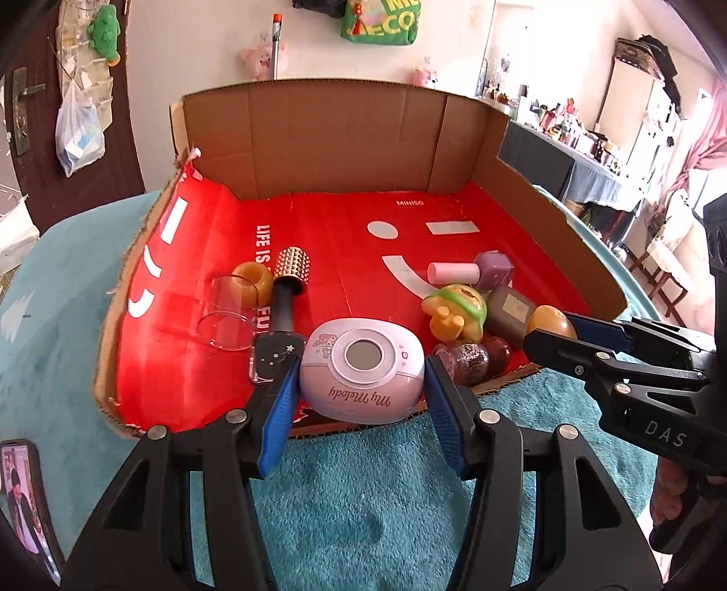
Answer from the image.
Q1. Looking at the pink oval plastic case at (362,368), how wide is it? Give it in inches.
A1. ~1.9 inches

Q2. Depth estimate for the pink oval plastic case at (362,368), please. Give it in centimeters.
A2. ~10.2 centimeters

